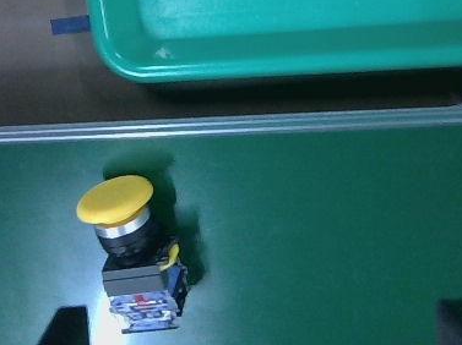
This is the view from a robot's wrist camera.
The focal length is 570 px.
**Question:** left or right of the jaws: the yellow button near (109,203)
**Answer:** left

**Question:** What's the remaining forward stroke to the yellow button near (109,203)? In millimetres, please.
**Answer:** 99

